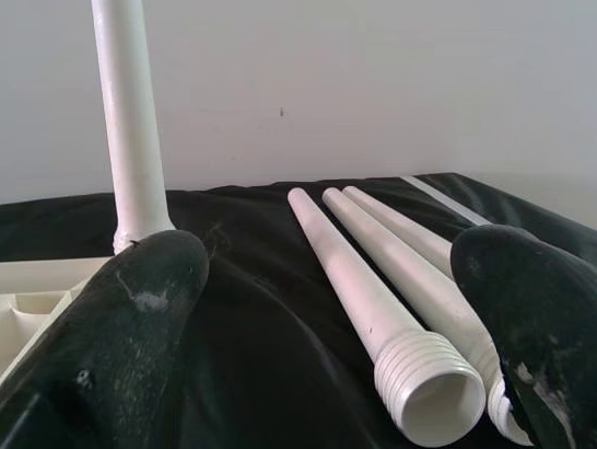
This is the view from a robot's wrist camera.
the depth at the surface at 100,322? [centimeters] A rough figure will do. Depth: 6 centimeters.
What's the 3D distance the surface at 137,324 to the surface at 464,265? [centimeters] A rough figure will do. About 7 centimeters, straight-line.
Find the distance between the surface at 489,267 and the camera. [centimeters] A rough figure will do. Its depth is about 9 centimeters.
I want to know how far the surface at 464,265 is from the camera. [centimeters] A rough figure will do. Roughly 10 centimeters from the viewpoint.
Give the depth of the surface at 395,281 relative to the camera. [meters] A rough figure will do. Roughly 0.34 meters from the viewpoint.
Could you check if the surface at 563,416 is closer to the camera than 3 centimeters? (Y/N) N
